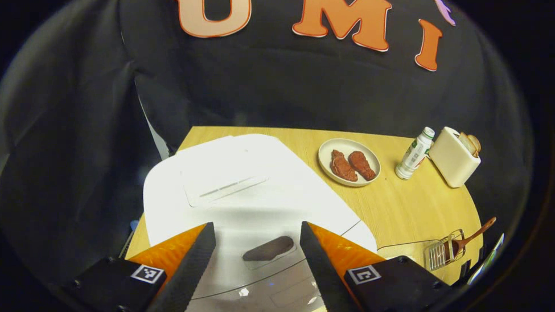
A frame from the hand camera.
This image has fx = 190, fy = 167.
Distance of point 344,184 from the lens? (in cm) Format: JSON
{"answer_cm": 46.2}
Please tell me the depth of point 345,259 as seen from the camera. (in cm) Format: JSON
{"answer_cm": 9.0}
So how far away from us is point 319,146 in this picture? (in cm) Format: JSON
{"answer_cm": 58.5}
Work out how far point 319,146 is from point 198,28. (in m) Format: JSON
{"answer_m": 0.622}
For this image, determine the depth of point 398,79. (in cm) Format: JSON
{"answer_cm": 54.7}
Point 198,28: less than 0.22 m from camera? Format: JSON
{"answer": false}
